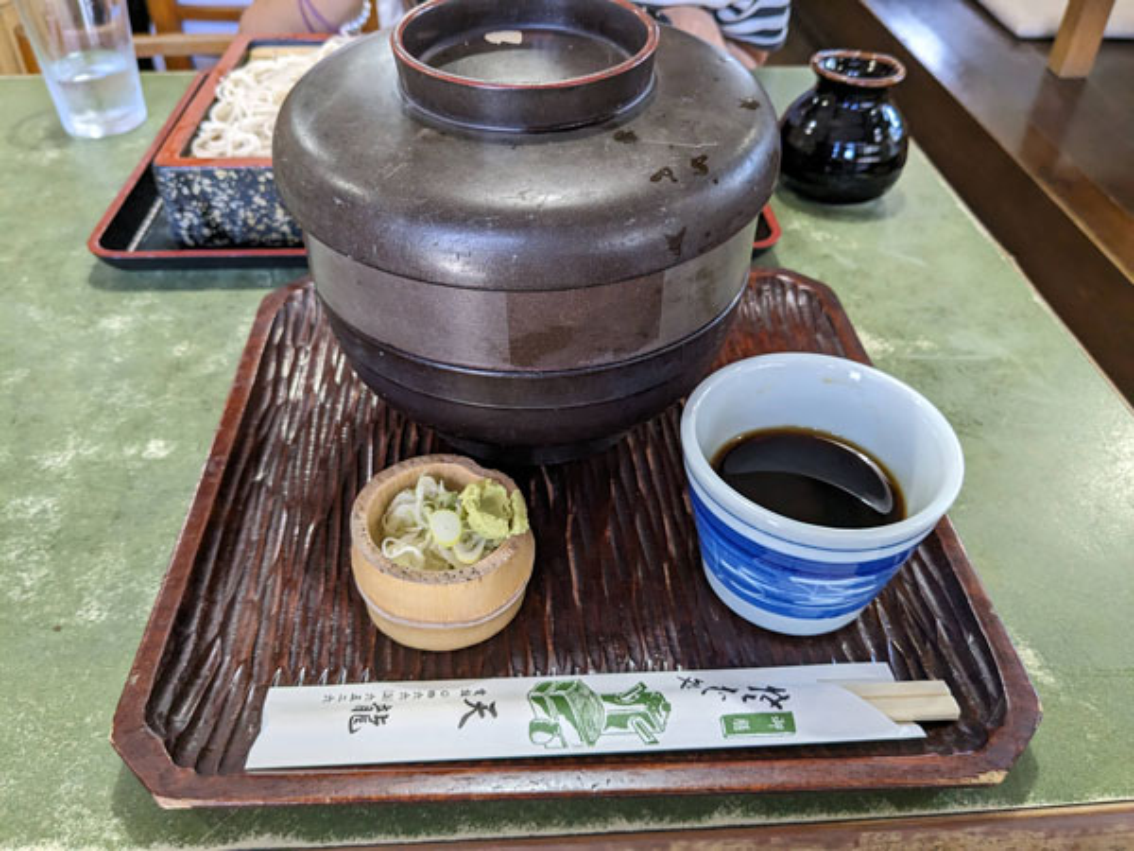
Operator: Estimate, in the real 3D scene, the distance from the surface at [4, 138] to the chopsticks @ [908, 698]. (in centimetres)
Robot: 55.3 cm
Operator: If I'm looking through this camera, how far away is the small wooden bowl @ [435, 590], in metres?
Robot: 0.394 m
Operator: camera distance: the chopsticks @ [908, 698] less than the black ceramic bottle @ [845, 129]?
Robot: Yes
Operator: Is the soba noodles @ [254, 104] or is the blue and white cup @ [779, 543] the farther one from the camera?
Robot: The soba noodles
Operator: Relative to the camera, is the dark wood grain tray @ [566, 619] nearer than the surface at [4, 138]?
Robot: Yes
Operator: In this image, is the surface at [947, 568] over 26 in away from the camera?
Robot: No
